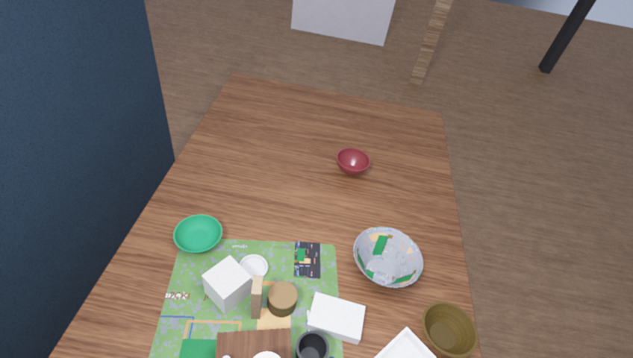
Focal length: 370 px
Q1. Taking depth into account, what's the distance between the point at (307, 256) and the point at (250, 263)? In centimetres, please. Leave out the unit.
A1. 11.9

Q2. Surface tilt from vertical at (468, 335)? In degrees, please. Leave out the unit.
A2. 32

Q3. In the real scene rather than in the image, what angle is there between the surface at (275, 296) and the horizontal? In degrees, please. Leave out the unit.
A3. 0

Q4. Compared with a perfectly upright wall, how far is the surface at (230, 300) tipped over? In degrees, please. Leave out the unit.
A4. 0

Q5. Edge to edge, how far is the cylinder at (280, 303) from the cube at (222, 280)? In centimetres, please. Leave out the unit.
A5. 3.3

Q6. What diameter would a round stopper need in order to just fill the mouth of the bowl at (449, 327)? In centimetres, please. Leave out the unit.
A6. 9.2

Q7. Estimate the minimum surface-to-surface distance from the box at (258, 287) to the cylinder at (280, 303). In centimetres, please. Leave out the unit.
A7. 0.9

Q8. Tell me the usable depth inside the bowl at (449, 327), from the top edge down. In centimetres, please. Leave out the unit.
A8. 3.3

